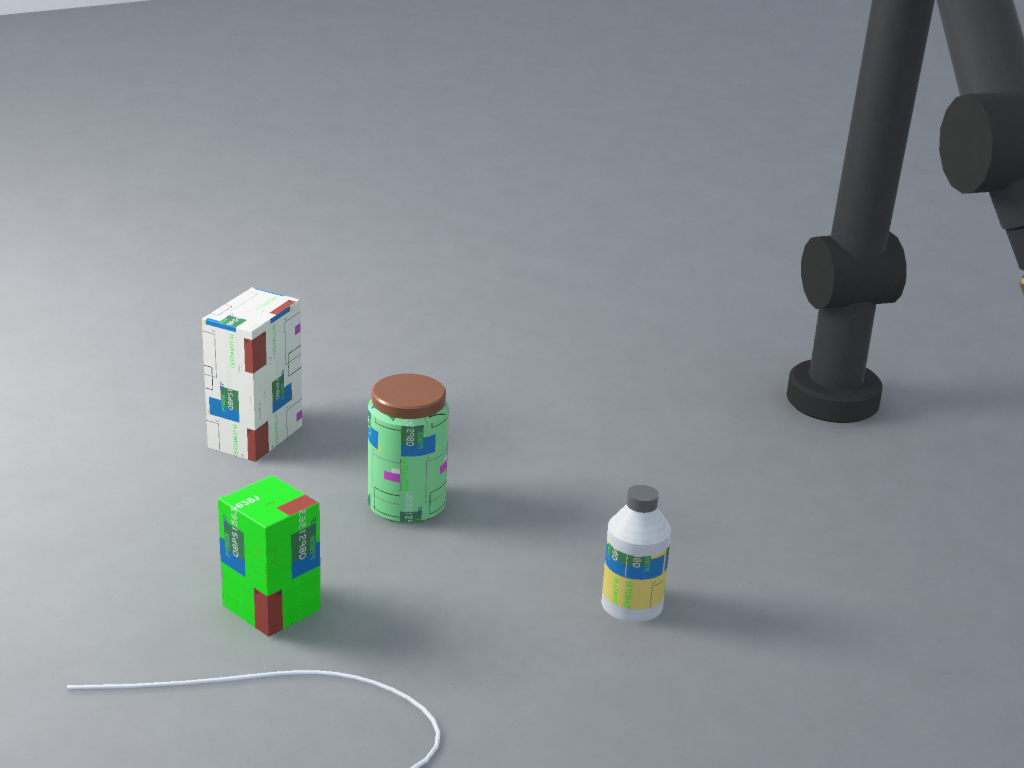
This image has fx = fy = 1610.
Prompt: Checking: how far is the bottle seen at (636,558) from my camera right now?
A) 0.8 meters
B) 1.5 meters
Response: B

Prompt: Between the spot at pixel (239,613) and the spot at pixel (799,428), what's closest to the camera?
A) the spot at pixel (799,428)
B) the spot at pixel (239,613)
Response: B

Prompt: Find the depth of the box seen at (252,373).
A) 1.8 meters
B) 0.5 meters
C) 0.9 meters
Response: A

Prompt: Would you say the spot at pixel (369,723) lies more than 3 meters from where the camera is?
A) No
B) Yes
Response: A

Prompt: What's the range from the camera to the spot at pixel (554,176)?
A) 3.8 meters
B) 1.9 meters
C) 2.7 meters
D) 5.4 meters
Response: C

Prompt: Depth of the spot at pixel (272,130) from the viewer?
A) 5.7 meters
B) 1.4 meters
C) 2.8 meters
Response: C

